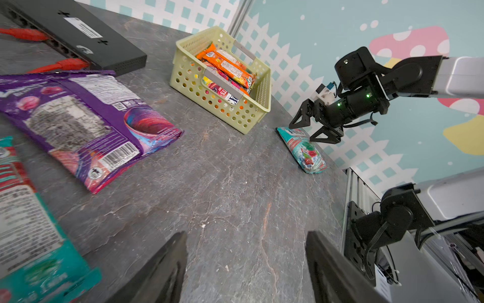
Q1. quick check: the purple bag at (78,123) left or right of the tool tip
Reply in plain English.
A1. To center on the purple bag at (78,123), the arm must translate left.

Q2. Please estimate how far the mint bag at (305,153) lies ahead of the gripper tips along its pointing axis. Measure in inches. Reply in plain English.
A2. To be level with the mint bag at (305,153), the gripper must still advance 13.2 in.

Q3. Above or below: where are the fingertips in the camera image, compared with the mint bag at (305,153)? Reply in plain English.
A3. The fingertips appear below the mint bag at (305,153) in the camera image.

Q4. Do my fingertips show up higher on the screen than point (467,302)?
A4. Yes.

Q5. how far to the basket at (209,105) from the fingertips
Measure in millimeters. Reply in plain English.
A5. Distance from the claw tips to the basket at (209,105) is estimated at 306 mm.

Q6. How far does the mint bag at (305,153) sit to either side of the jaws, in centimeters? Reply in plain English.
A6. Compared with the fingertips, the mint bag at (305,153) sits off to the side by 16.3 cm to the right.

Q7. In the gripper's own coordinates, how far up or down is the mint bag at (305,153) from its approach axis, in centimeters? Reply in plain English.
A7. The up/down offset of the mint bag at (305,153) from the tool axis, in the tool frame, is 13.3 cm down.

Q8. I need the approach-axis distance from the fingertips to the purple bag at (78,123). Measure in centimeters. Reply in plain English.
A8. Ignoring sideways offset, the purple bag at (78,123) is ahead of the fingertips along the gripper's axis by 11.5 cm.

